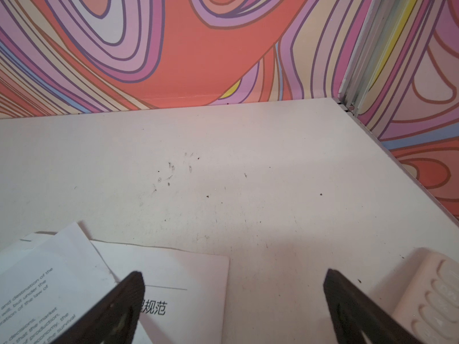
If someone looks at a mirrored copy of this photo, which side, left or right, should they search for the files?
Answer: right
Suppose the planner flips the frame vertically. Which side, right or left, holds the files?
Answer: left
